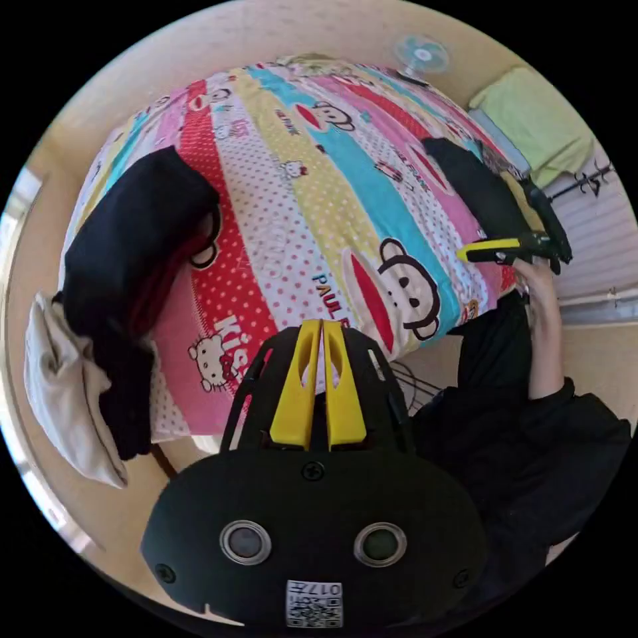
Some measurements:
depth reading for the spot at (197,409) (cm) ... 27.9
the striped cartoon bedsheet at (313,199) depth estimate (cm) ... 32.6
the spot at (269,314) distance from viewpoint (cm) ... 29.7
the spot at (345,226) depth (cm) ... 32.8
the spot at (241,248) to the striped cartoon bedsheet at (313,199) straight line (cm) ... 17.1
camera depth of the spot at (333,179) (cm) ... 33.8
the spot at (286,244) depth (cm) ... 31.2
